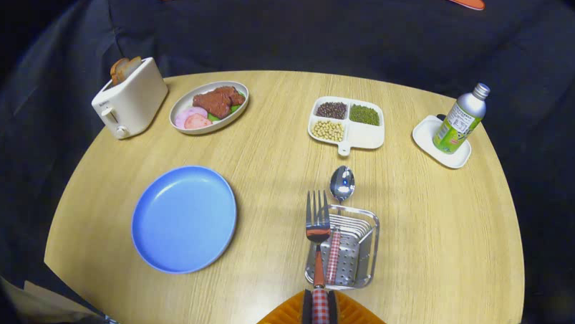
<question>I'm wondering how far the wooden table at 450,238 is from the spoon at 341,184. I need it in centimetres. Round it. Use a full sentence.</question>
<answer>A string stretched from the spoon at 341,184 to the wooden table at 450,238 would measure 21 centimetres.</answer>
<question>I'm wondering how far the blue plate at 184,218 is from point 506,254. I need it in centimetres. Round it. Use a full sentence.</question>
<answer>A string stretched from point 506,254 to the blue plate at 184,218 would measure 58 centimetres.</answer>
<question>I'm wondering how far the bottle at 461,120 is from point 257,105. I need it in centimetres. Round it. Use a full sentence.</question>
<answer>A string stretched from point 257,105 to the bottle at 461,120 would measure 43 centimetres.</answer>
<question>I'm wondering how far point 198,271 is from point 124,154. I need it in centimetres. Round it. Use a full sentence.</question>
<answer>A string stretched from point 124,154 to point 198,271 would measure 39 centimetres.</answer>
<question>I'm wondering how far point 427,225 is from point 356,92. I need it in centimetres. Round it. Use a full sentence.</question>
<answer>A string stretched from point 356,92 to point 427,225 would measure 40 centimetres.</answer>
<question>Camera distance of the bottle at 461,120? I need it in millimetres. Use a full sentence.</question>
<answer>Along the camera's viewing axis, the bottle at 461,120 is 328 millimetres out.</answer>
